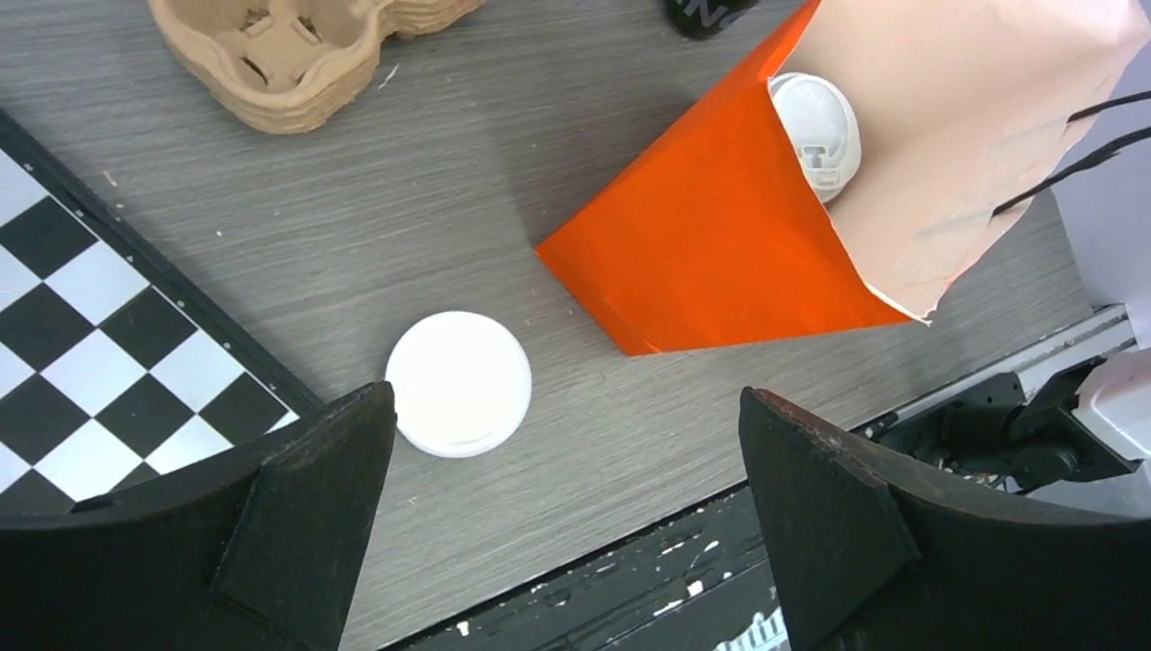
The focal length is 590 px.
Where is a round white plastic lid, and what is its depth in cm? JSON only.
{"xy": [458, 373], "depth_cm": 37.0}
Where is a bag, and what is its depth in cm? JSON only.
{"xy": [705, 258], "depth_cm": 28.6}
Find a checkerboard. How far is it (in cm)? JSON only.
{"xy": [133, 396], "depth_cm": 33.0}
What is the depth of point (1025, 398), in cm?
58.6
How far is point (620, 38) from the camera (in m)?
0.49
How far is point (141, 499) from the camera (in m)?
0.08
